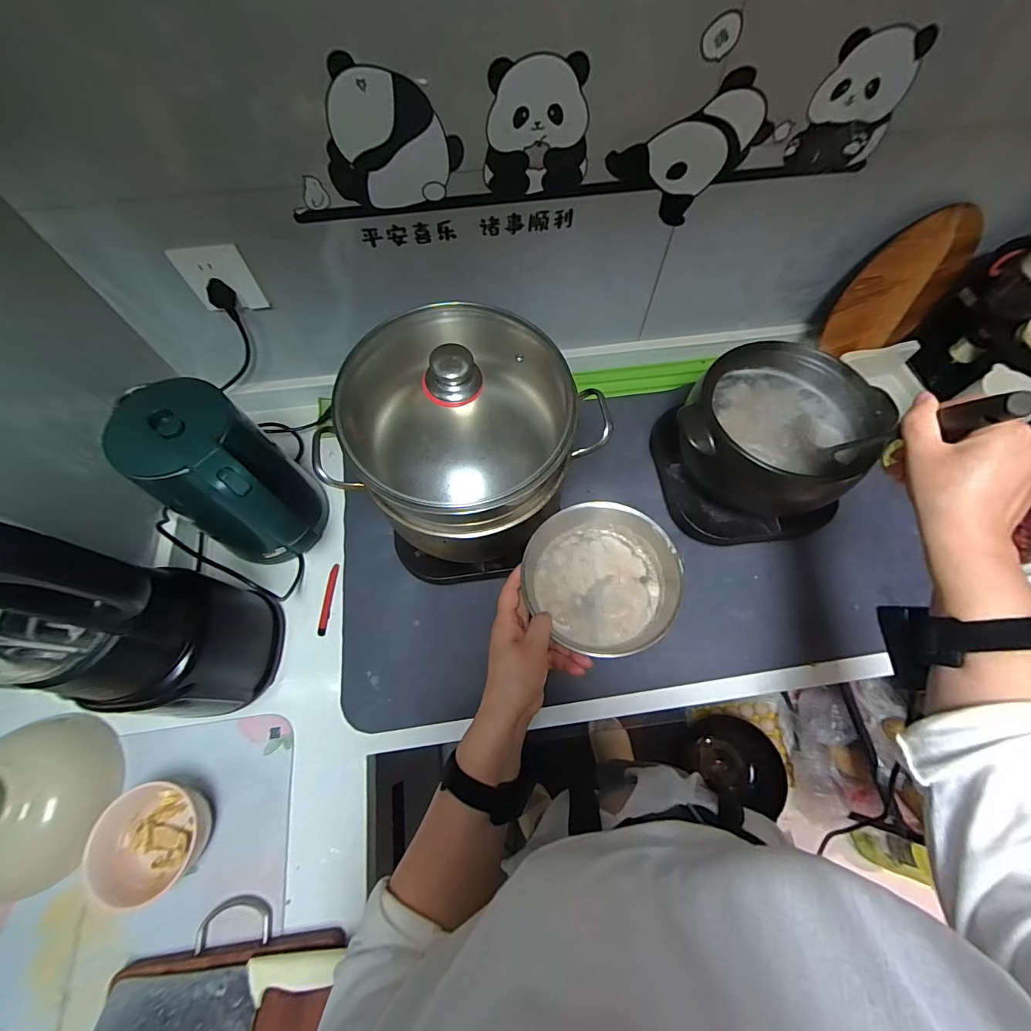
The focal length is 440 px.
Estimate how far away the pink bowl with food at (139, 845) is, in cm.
49.0
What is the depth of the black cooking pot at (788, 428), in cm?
59.3
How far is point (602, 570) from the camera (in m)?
0.459
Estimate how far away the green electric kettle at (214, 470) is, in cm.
57.7
